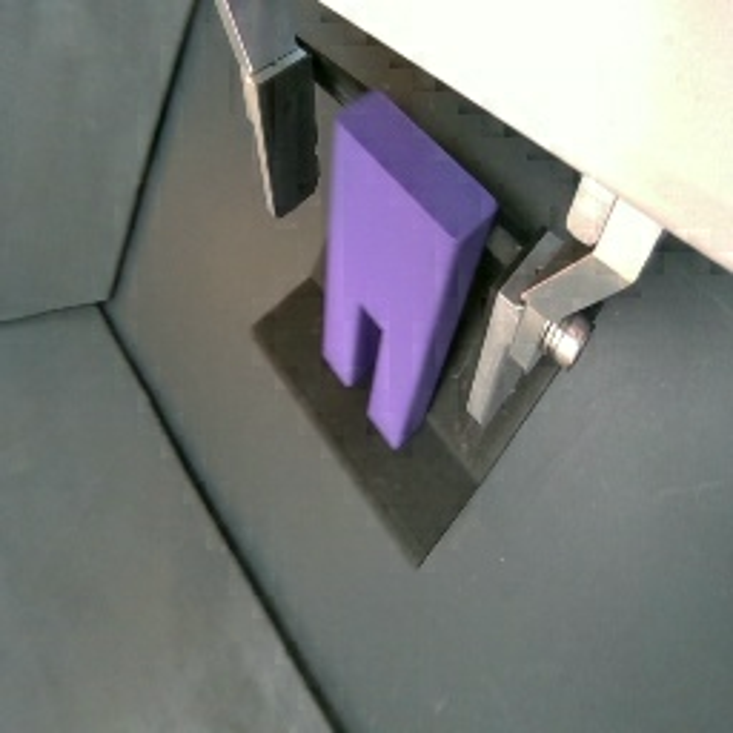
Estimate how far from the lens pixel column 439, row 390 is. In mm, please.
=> 209 mm
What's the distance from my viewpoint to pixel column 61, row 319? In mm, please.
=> 363 mm
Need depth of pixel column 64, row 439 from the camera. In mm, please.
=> 325 mm
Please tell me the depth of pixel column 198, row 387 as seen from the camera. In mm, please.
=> 313 mm
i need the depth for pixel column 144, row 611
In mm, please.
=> 283 mm
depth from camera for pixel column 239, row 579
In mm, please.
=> 288 mm
